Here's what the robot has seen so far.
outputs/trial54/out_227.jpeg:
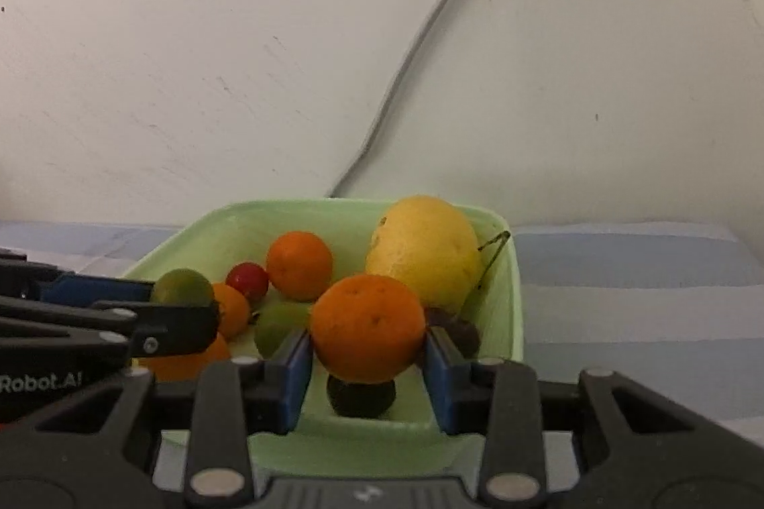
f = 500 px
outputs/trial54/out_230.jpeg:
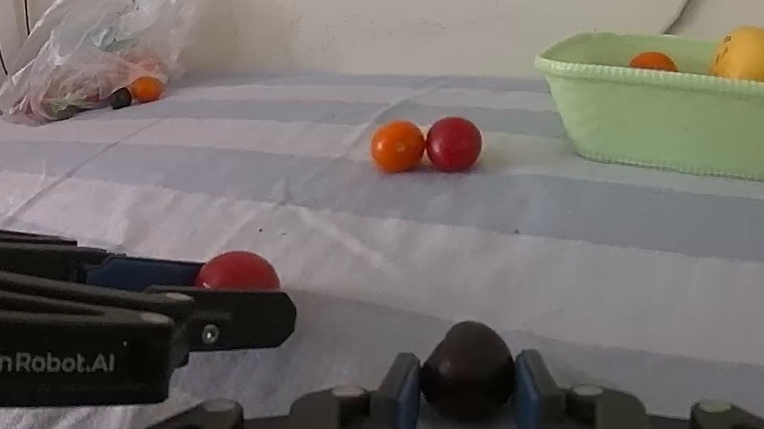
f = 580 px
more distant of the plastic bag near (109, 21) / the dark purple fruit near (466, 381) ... The plastic bag
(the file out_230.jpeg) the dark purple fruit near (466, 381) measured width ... 2cm
